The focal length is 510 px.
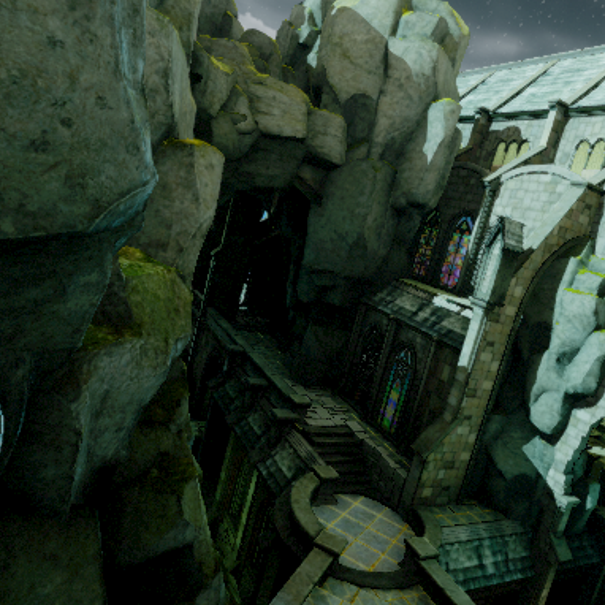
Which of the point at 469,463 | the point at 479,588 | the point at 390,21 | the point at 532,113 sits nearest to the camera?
the point at 479,588

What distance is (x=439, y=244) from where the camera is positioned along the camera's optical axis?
96.9 feet

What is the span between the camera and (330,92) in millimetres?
26862

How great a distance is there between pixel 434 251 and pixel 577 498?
1520 centimetres

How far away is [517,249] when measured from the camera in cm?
1925

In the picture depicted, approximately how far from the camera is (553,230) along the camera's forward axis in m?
19.9

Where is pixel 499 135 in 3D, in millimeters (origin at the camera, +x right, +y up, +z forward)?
(12658, 10635, 30904)

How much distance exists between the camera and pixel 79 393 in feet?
28.3

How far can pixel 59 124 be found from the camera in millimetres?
5519

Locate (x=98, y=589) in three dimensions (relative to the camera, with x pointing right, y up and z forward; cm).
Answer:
(-350, -505, 943)

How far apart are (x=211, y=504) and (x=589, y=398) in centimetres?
2147

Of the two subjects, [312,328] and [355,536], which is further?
[312,328]

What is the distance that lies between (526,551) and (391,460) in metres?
6.88

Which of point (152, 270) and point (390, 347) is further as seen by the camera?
point (390, 347)

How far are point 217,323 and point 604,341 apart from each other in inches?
1016

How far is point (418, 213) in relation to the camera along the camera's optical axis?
90.5 feet

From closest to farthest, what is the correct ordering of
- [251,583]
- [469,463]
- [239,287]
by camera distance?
[469,463], [251,583], [239,287]

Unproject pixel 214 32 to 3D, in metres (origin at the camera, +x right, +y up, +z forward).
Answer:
(-5.45, 17.48, 33.55)

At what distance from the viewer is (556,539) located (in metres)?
20.2

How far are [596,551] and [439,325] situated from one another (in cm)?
1323

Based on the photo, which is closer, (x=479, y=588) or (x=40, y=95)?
(x=40, y=95)

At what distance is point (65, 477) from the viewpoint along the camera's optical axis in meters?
8.94

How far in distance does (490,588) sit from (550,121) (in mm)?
23415
